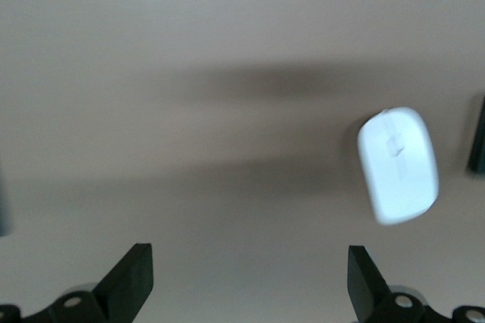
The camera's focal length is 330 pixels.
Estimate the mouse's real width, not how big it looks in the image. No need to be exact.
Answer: 7 centimeters
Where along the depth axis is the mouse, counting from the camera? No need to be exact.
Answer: 30 centimeters
